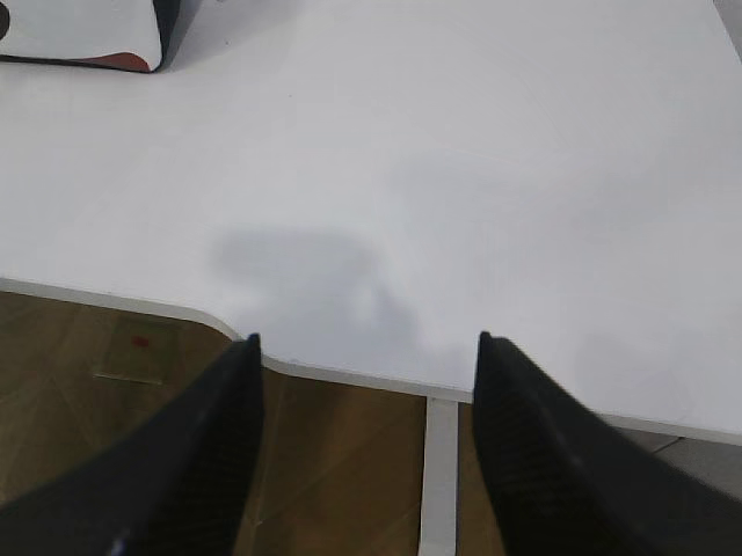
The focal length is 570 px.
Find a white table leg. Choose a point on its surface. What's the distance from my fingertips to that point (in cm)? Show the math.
Where the fingertips would meet: at (368, 376), depth ≈ 12.1 cm
White table leg: at (442, 431), depth ≈ 119.0 cm
Ahead = object depth - fingertip depth = 119.0 - 12.1 = 106.9 cm
Right of the fingertips ≈ 14.4 cm
Down from the fingertips ≈ 33.9 cm
Total distance = sqrt(ahead^2 + right^2 + down^2) = sqrt(106.9^2 + 14.4^2 + 33.9^2) = 113.1 cm
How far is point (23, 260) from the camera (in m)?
0.347
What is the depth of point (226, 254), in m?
0.373
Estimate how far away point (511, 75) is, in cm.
52.6
